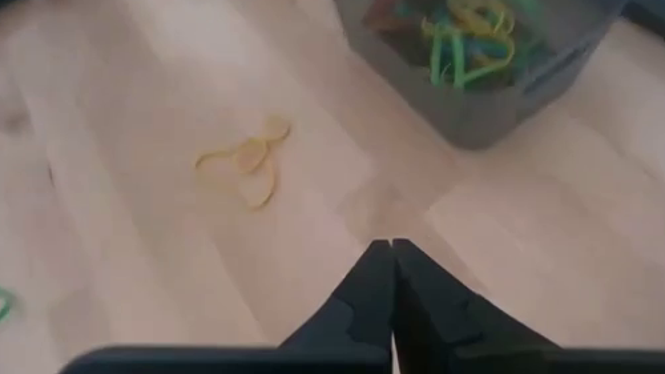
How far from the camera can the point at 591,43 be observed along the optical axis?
278 mm

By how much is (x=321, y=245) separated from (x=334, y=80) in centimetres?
15.6

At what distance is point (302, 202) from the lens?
341mm

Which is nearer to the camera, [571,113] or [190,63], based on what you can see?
[571,113]

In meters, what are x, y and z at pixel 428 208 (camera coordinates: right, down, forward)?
(0.072, 0.016, 0.319)

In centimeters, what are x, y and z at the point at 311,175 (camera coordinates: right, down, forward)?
(-1.6, -1.0, 35.2)

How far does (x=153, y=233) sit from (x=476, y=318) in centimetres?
33.6

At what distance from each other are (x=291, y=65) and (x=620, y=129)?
0.279 metres

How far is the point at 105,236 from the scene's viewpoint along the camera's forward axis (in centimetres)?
36.4

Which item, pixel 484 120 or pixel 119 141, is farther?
pixel 119 141

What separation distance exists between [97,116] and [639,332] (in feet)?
1.573

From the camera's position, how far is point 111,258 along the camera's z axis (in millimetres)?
353

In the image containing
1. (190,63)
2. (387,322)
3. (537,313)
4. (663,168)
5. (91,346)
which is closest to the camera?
(387,322)

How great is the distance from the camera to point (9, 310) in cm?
35.0

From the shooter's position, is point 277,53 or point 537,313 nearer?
point 537,313

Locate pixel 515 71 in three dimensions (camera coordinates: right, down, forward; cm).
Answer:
(14.6, -9.2, 34.2)

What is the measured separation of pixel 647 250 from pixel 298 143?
264 millimetres

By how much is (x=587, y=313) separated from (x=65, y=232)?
0.407m

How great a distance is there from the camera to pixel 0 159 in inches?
16.91

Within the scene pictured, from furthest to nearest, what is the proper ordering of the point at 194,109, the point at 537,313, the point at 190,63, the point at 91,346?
the point at 190,63 > the point at 194,109 > the point at 91,346 > the point at 537,313

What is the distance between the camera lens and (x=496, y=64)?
33.2cm

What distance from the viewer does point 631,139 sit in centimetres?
31.1

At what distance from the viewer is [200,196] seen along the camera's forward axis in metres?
0.364
